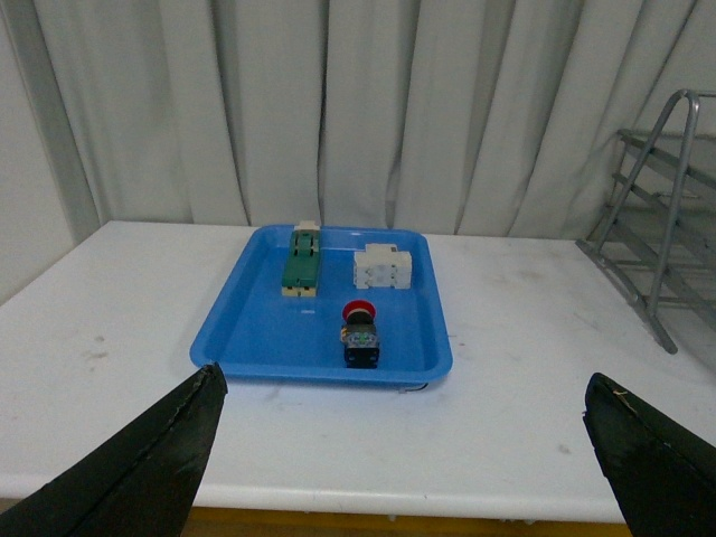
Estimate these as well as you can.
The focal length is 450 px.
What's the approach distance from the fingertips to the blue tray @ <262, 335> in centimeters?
The forward distance from the fingertips along the tool axis to the blue tray @ <262, 335> is 33.5 cm.

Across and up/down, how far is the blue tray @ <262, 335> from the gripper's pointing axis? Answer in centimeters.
To line the gripper up with the blue tray @ <262, 335> in its own frame, it should move 11.8 cm to the left and 24.8 cm down.

